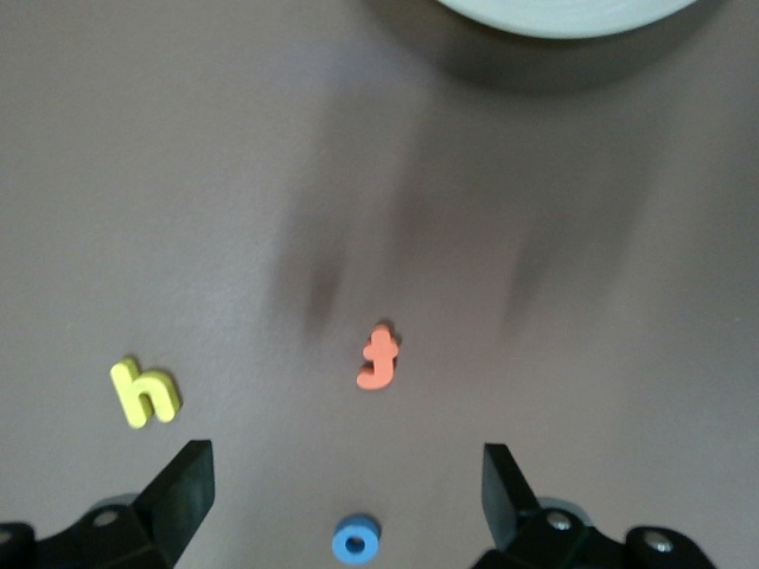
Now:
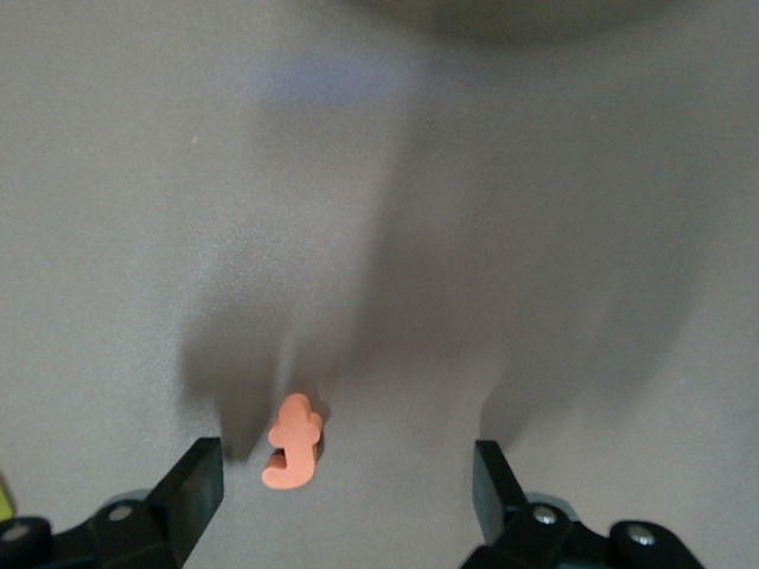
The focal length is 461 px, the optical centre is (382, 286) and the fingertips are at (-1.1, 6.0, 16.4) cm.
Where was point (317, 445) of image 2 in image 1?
[395, 359]
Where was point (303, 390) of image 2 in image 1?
[385, 322]
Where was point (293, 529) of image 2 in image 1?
[377, 418]
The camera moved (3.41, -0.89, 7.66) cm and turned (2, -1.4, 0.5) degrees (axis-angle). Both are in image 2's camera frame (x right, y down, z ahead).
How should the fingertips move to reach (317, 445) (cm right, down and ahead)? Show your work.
Same point in image 1: (395, 359)
Lens distortion: small
Corrected for the turn = (395, 359) rotated by (-2, 1.4, -0.5) degrees = (407, 376)
Disparity in x = 407 - 317 = 90 px
Pixels from centre = 407 - 382 = 25 px
Depth = (focal length · move right - pixels from centre · move ahead) / disparity = (461 · 3.41 - 25 · 7.66) / 90 = (1572.01 - 191.5) / 90 = 1380.51 / 90 = 15.3 cm
Right of the camera = (x - centre x) · depth / focal length = (317 - 382) · 15.3 / 461 = -2.2 cm
Down from the camera = (y - centre y) · depth / focal length = (445 - 286) · 15.3 / 461 = 5.3 cm
From the fingertips = (right, down, depth) - fingertips = (-2.2, 5.3, 15.3) - (-1.1, 6.0, 16.4) = (-1.1, -0.7, -1.1) cm
Between the fingers? yes
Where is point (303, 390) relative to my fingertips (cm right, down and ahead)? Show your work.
Same point in image 1: (385, 322)
Lens distortion: small
Corrected for the turn = (385, 322) rotated by (-2, 1.4, -0.5) degrees = (397, 338)
Disparity in x = 397 - 303 = 94 px
Pixels from centre = 397 - 382 = 15 px
Depth = (focal length · move right - pixels from centre · move ahead) / disparity = (461 · 3.41 - 15 · 7.66) / 94 = (1572.01 - 114.9) / 94 = 1457.11 / 94 = 15.5 cm
Right of the camera = (x - centre x) · depth / focal length = (303 - 382) · 15.5 / 461 = -2.7 cm
Down from the camera = (y - centre y) · depth / focal length = (390 - 286) · 15.5 / 461 = 3.5 cm
From the fingertips = (right, down, depth) - fingertips = (-2.7, 3.5, 15.5) - (-1.1, 6.0, 16.4) = (-1.6, -2.5, -0.9) cm
Between the fingers? no
